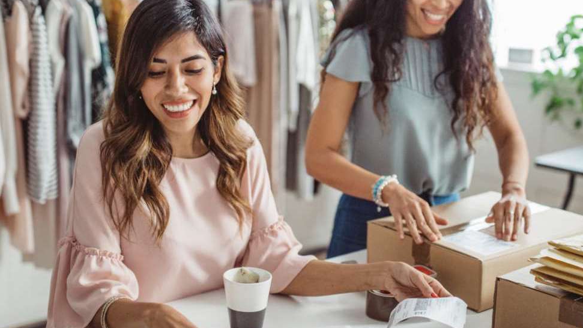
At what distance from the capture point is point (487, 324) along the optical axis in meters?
1.54

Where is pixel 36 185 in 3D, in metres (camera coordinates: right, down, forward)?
(-0.91, 0.08, 2.90)

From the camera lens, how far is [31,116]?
2.85 meters

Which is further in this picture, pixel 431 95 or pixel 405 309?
pixel 431 95

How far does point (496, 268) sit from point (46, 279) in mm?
2313

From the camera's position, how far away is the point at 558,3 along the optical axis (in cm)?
392

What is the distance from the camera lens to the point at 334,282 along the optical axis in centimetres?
162

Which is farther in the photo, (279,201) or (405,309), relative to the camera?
(279,201)

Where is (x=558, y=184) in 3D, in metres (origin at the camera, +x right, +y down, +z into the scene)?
(1.27, 0.10, 3.86)

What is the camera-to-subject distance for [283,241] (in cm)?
171

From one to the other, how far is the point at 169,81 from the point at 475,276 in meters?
0.70

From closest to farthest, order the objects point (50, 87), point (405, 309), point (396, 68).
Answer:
point (405, 309), point (396, 68), point (50, 87)

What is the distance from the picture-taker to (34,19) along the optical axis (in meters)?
2.80

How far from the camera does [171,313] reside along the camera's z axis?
4.31ft

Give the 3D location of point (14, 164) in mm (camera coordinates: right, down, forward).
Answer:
(-980, 1, 2872)

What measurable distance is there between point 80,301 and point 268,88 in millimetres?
2203

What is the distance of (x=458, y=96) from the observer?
2.07 m

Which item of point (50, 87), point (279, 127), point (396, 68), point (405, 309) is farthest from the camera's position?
point (279, 127)

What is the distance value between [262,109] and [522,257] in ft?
6.91

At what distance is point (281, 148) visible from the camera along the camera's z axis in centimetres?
366

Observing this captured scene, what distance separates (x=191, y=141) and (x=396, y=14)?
2.17 ft

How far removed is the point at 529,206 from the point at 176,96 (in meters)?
0.90
